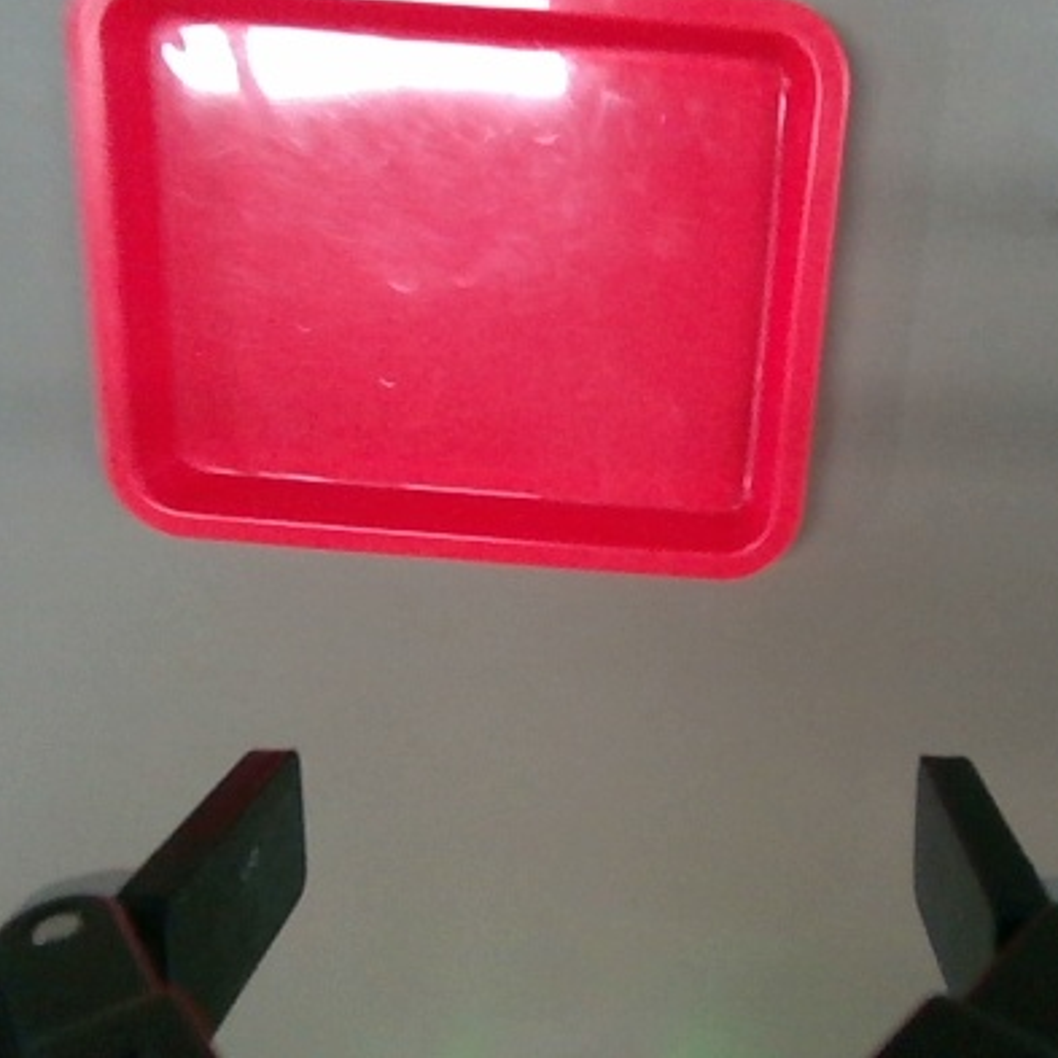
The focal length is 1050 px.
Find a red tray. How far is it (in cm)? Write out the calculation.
Position in the image: (461, 251)
Edge pixels: (87, 238), (826, 291)
Apparent size = sqrt((826 - 87)**2 + (291 - 238)**2) = 741 px
Actual size ~ 33.3 cm
Distance = focal length * actual size / apparent size = 1050 * 33.3 / 741 = 47.2 cm
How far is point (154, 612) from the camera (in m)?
0.548
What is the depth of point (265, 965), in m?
0.613
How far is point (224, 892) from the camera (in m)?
0.127
